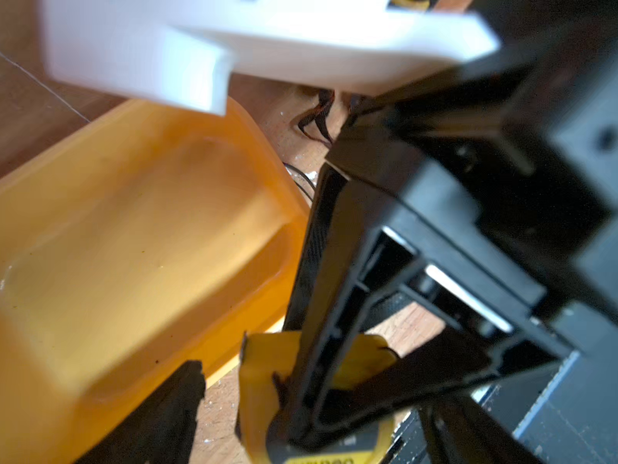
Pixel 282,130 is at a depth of two hundred thirty-five millimetres.
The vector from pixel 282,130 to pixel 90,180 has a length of one hundred sixty-four millimetres.
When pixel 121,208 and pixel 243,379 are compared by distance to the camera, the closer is pixel 243,379.
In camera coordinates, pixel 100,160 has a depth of two hundred seven millimetres.
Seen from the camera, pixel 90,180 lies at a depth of two hundred eight millimetres.
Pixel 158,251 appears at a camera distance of two hundred twenty-one millimetres.
